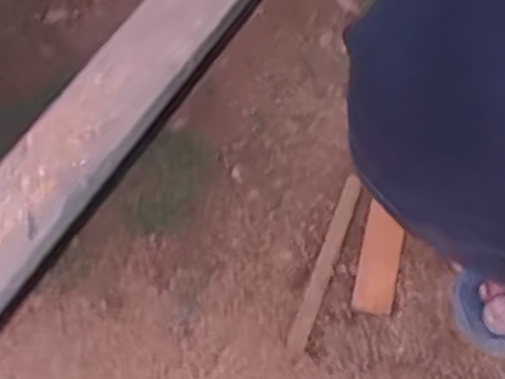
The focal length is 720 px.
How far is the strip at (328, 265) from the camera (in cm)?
145.8
